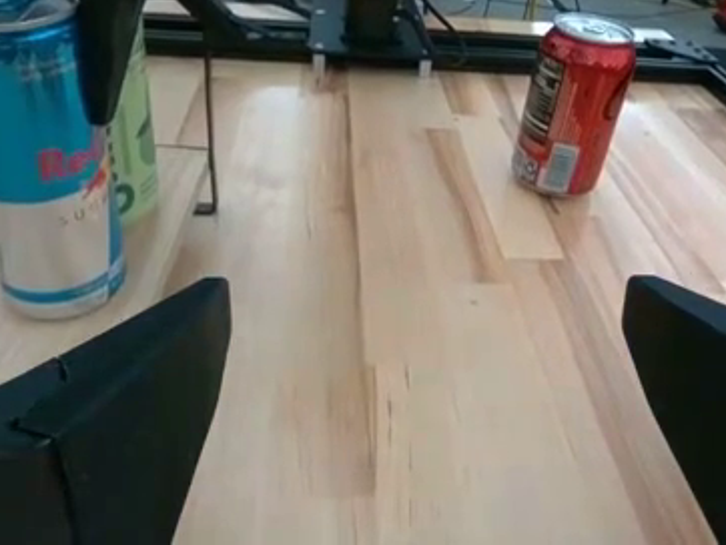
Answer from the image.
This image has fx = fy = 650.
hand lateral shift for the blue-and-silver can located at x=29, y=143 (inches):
5.1 left
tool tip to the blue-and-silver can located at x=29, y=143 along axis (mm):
118
